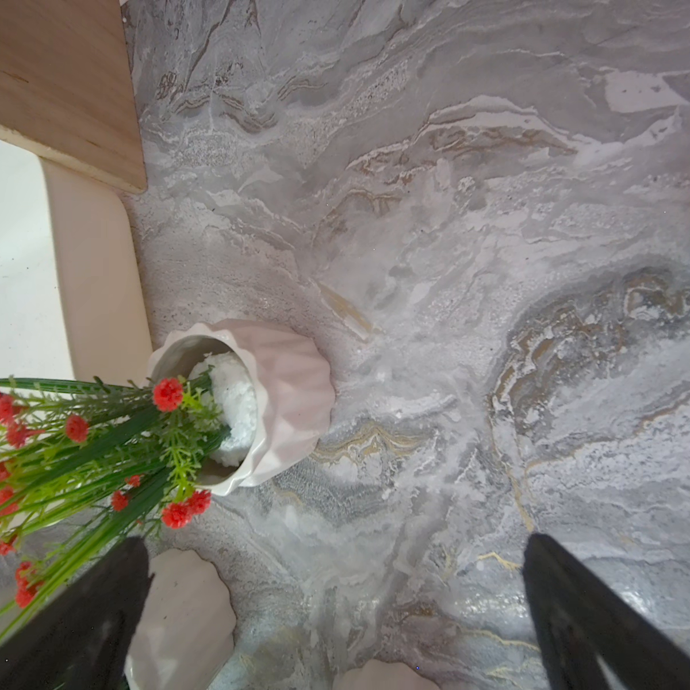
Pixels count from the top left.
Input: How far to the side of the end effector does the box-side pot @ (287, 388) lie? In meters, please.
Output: left: 0.025
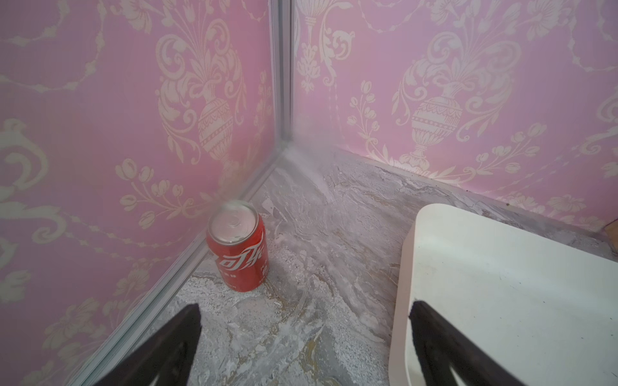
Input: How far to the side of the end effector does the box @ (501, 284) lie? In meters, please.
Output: right: 0.293
